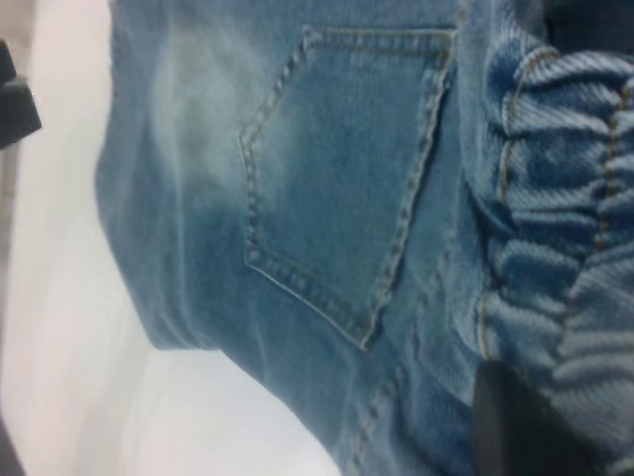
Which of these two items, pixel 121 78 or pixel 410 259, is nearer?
pixel 410 259

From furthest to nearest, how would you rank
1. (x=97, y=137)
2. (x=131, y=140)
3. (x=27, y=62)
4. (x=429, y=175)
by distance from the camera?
(x=27, y=62), (x=97, y=137), (x=131, y=140), (x=429, y=175)

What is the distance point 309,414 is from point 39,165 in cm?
59.7

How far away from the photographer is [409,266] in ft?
0.76

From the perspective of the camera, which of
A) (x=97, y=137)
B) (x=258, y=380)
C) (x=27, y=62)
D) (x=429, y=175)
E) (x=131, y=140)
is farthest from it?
(x=27, y=62)

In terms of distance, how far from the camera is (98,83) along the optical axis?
0.58 meters

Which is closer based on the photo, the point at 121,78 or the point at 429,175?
the point at 429,175

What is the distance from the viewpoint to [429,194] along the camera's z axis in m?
0.23

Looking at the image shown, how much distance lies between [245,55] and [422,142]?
0.13 meters

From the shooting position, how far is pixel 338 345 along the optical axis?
256 millimetres

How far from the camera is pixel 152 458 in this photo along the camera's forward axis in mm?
442

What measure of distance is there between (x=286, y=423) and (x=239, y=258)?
0.294 feet

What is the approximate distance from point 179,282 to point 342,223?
0.13m

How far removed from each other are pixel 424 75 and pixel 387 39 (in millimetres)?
27

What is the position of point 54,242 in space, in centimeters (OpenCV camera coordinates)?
(-27.9, -0.1, 66.1)

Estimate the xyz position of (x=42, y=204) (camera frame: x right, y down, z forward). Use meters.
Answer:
(-0.316, -0.045, 0.712)

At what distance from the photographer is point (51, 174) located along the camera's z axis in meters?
0.69

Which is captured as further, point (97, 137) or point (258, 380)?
point (97, 137)

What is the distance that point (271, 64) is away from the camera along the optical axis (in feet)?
0.99

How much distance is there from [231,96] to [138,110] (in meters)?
0.12

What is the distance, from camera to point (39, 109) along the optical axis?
75.0cm

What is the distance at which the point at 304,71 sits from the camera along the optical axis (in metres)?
0.28

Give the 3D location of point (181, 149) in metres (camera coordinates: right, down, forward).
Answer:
(-0.077, -0.056, 0.357)
